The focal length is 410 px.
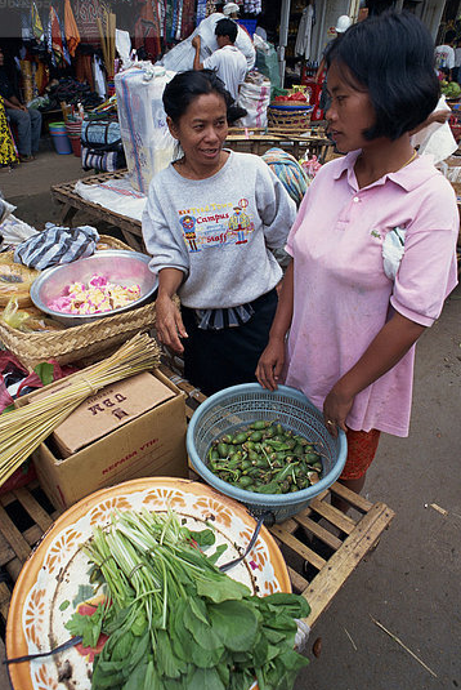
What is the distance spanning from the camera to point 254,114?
19.8 ft

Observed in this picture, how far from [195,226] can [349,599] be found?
6.27 ft

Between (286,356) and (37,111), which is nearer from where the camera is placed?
(286,356)

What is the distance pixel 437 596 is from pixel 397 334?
5.30ft

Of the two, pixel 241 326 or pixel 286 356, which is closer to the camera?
pixel 286 356

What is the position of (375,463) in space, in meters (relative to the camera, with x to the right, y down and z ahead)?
(0.93, 0.76, 2.69)

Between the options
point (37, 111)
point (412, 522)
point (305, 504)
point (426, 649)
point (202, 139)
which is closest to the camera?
point (305, 504)

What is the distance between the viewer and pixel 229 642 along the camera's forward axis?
2.80 feet

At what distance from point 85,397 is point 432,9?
737 inches

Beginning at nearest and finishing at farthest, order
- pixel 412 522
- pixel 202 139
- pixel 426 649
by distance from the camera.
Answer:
pixel 202 139 → pixel 426 649 → pixel 412 522

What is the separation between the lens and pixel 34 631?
0.96 meters

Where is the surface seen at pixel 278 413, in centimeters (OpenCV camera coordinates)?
(19, 26, 160)

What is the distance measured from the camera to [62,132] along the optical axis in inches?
313

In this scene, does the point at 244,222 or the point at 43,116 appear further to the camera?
the point at 43,116

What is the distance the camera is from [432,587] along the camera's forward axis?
2.09m

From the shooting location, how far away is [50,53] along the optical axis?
758 centimetres

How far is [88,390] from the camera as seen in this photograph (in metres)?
1.32

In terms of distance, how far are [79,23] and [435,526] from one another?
9288 millimetres

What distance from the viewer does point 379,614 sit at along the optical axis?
1.99 metres

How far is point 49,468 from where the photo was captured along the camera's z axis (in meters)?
1.21

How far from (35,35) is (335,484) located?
884 cm

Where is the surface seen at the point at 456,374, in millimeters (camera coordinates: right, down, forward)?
(1877, 242, 3447)

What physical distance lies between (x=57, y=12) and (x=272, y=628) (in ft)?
30.6
